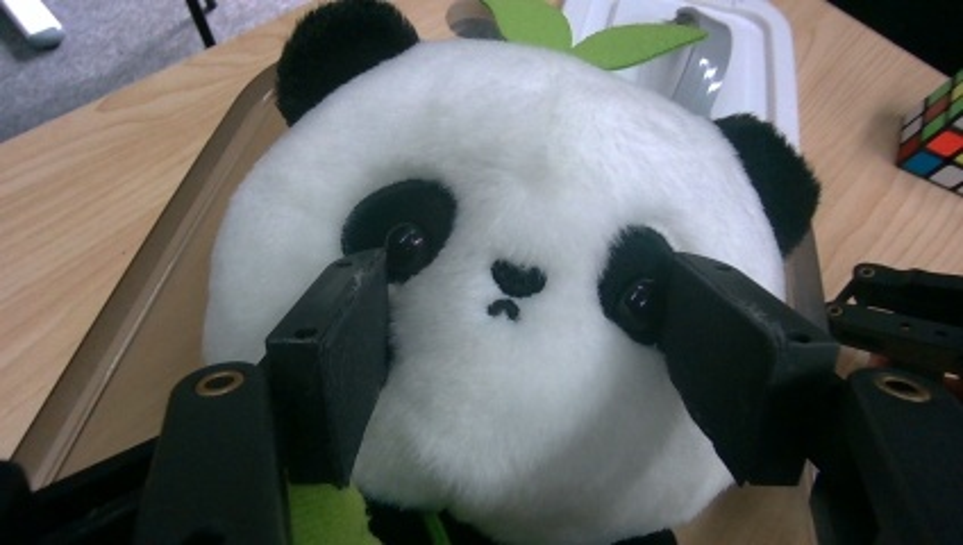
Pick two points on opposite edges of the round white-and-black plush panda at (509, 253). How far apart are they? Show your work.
Actual size: about 10.3 cm
Endpoints: (424, 508), (575, 61)
Size in pixels = sqrt((575 - 424)^2 + (508 - 61)^2) = 472 px
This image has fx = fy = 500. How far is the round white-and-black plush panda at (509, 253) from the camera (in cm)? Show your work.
Depth = focal length * actual size / size in pixels = 500 * 10.3 / 472 = 10.9 cm
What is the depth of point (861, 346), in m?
0.20
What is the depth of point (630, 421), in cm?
9.8
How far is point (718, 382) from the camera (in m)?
0.08
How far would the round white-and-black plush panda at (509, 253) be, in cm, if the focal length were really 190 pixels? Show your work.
Depth = focal length * actual size / size in pixels = 190 * 10.3 / 472 = 4.1 cm
